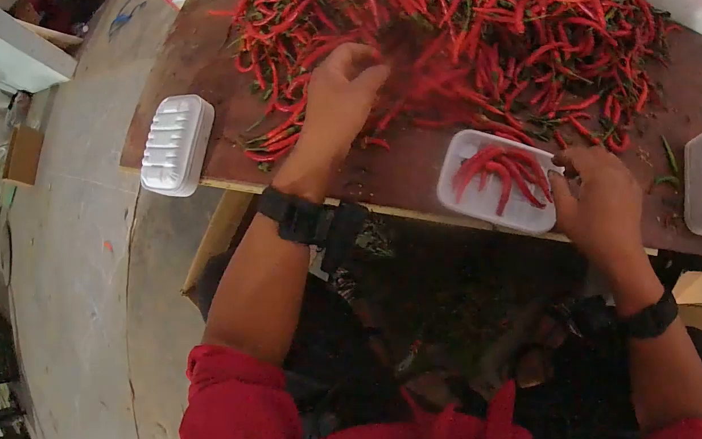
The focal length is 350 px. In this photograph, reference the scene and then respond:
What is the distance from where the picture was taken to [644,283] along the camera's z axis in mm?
206

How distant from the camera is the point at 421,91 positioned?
38.4cm

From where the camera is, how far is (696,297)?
361 millimetres

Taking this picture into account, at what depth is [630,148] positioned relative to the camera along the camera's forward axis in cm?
32.1

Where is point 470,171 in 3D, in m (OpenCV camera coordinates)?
(0.128, -0.053, 0.362)

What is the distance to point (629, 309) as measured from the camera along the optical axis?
0.709ft

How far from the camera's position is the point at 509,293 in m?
0.640

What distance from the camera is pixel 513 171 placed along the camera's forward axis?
34.9 cm

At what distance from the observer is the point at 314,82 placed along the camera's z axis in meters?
0.296

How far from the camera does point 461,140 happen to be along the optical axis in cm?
36.6

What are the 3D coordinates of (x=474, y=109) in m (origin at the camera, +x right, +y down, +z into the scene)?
(0.136, -0.126, 0.365)

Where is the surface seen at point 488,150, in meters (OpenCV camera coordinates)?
(0.150, -0.077, 0.360)
